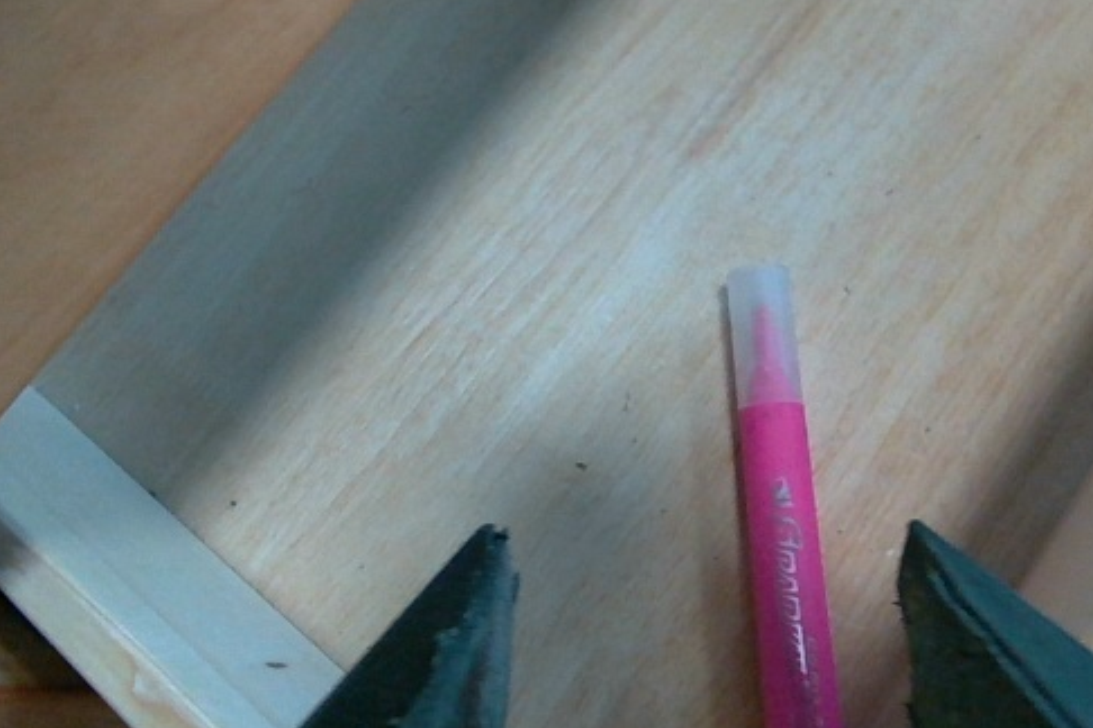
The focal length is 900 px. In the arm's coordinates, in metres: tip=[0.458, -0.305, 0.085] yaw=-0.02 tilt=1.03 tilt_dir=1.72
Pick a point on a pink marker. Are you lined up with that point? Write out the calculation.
Pink marker: pixel (788, 623)
Where the gripper would land if it went straight down: (758, 710)
Gap right in the image ~ 0.008 m
Gap up in the image ~ 0.017 m
Image right, in the arm's axes = (cos(yaw), sin(yaw)) = (cos(-0.02), sin(-0.02)) = (1.000, -0.020)
Image up, in the arm's axes = (-sin(yaw), cos(yaw)) = (0.020, 1.000)
Move = gap right * image right + gap up * image up = 0.008 * (1.000, -0.020) + 0.017 * (0.020, 1.000) = (0.008, 0.017) m
Goal = tip + move = (0.458, -0.305) + (0.008, 0.017) = (0.466, -0.288) m
Distance to move = sqrt(0.008**2 + 0.017**2) = 0.019 m
Lined up (within 0.02 m)? 0.019 < 0.02, so yes
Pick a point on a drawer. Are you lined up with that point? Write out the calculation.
Drawer: pixel (561, 286)
Where the gripper would land if it went straight down: (758, 710)
Gap right in the image ~ -0.046 m
Gap up in the image ~ 0.109 m
Image right, in the arm's axes = (cos(yaw), sin(yaw)) = (cos(-0.02), sin(-0.02)) = (1.000, -0.020)
Image up, in the arm's axes = (-sin(yaw), cos(yaw)) = (0.020, 1.000)
Move = gap right * image right + gap up * image up = -0.046 * (1.000, -0.020) + 0.109 * (0.020, 1.000) = (-0.044, 0.110) m
Goal = tip + move = (0.458, -0.305) + (-0.044, 0.110) = (0.414, -0.195) m
Distance to move = sqrt((-0.044)**2 + 0.110**2) = 0.118 m
Lined up (within 0.02 m)? 0.118 >= 0.02, so no
